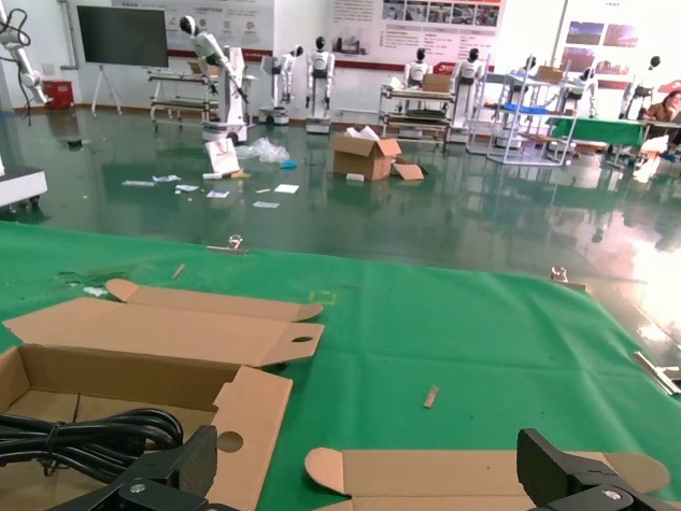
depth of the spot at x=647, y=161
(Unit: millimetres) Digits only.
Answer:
5061
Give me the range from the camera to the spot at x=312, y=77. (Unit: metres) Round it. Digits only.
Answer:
5.69
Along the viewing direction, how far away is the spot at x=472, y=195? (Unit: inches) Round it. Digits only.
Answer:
156
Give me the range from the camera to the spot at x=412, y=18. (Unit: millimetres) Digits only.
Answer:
5499
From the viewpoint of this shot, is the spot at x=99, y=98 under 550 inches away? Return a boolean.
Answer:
true
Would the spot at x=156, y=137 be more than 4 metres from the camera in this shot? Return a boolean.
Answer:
true
